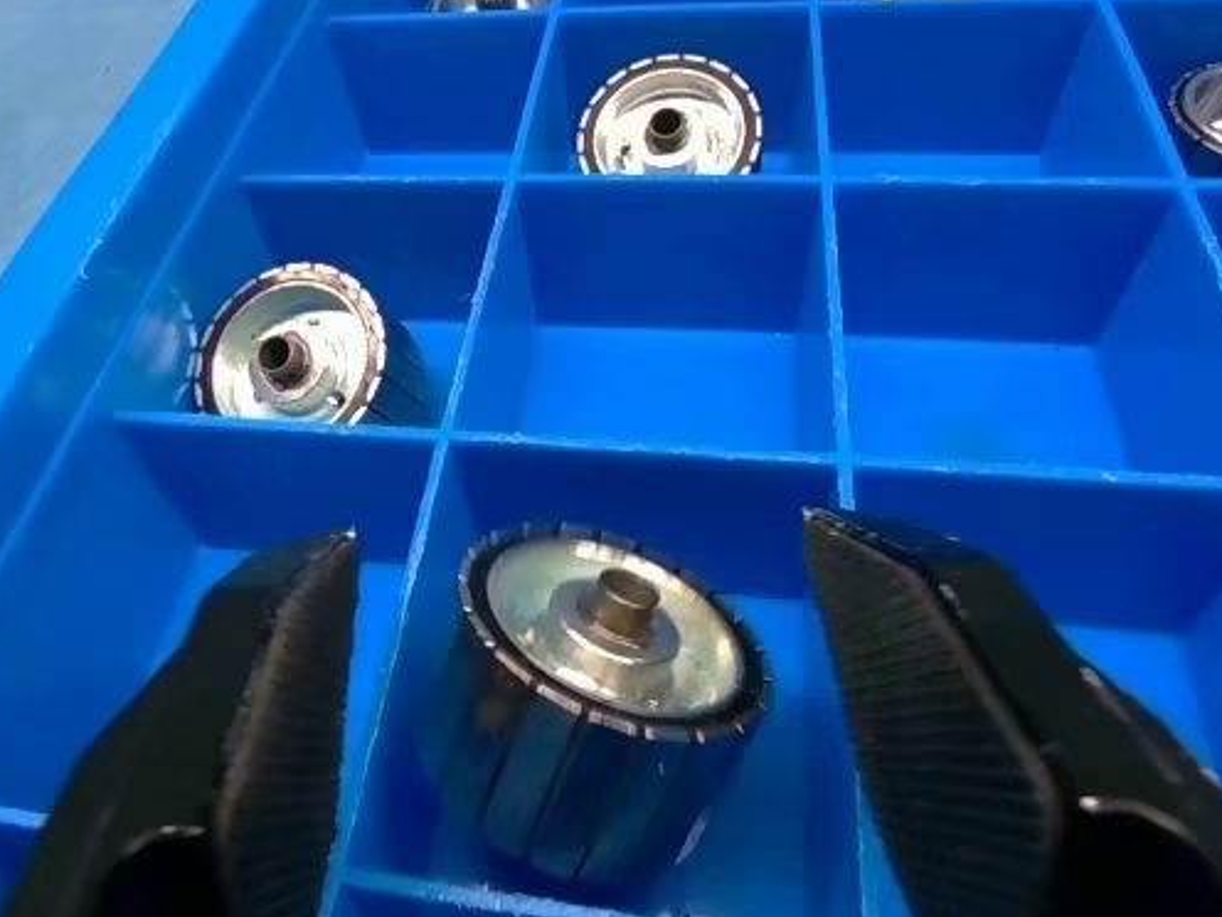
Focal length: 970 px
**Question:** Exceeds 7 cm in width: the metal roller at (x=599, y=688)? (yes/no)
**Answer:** no

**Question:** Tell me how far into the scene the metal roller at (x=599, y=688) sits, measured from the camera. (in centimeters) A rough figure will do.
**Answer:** Maybe 11 cm.

